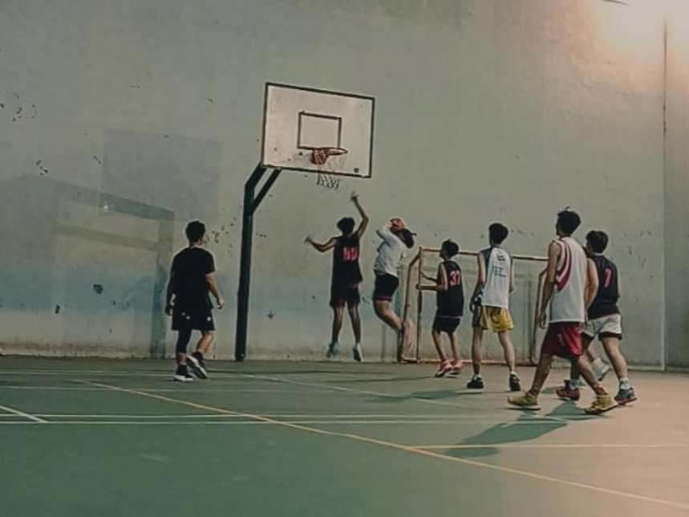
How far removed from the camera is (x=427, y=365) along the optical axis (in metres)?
18.9

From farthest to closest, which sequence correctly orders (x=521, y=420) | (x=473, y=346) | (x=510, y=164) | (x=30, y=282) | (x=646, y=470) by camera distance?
(x=510, y=164) > (x=30, y=282) > (x=473, y=346) > (x=521, y=420) > (x=646, y=470)

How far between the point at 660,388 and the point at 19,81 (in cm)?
1050

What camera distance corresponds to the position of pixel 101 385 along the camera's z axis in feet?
38.6

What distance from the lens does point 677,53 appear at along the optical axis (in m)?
23.0

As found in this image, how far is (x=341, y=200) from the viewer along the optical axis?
19387mm

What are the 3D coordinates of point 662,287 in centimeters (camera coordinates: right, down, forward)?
(657, 61, 2283)

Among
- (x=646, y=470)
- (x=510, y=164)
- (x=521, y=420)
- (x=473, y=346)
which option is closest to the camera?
(x=646, y=470)

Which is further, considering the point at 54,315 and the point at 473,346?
the point at 54,315

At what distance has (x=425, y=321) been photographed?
20.3 m

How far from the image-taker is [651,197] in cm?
2275

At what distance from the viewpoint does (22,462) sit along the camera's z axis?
590 centimetres

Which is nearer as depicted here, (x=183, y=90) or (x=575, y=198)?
(x=183, y=90)

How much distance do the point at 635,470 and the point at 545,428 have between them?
2.39 m

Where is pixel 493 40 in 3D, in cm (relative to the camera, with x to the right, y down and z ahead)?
(285, -417, 2110)

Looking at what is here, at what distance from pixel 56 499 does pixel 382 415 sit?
5.03 metres

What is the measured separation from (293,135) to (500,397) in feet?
25.5

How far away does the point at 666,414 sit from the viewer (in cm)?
1094

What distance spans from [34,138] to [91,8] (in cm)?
228

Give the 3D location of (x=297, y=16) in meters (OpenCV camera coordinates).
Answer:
(-0.81, -4.18, 19.18)

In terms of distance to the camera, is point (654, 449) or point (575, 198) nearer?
point (654, 449)

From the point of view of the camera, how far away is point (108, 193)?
17615mm

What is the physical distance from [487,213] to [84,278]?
7.59 meters
